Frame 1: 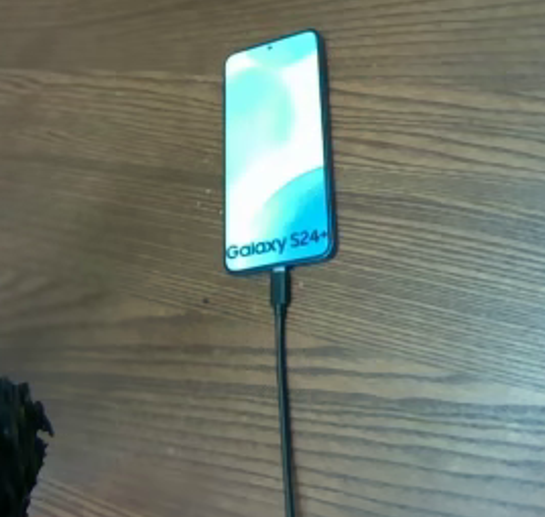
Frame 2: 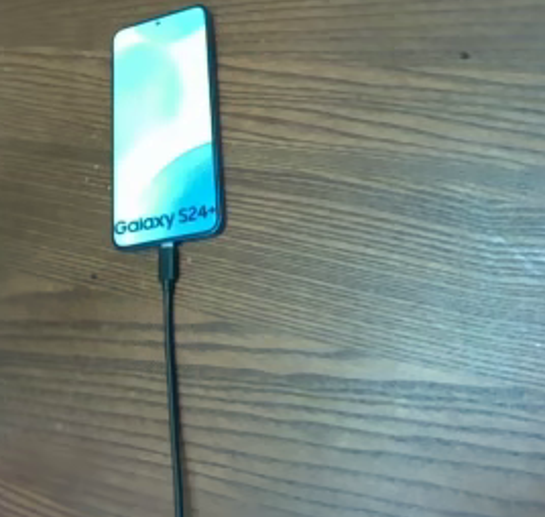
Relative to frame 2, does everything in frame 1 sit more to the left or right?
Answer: right
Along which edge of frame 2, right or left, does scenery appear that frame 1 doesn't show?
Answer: right
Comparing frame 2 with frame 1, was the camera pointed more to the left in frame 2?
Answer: no
